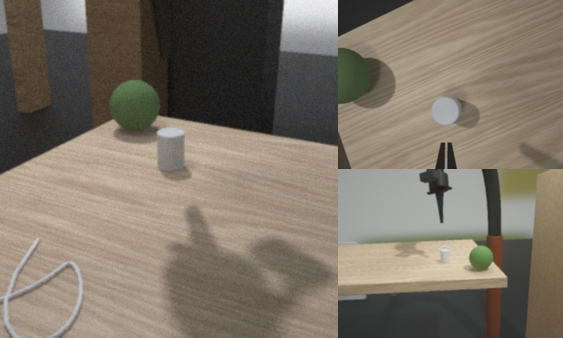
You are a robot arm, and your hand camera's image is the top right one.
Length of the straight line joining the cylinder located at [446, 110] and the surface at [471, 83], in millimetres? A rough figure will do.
58 mm
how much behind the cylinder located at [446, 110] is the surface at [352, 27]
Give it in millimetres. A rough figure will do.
850 mm
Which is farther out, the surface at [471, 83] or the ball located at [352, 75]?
the surface at [471, 83]
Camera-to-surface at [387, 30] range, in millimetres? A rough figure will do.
268 mm
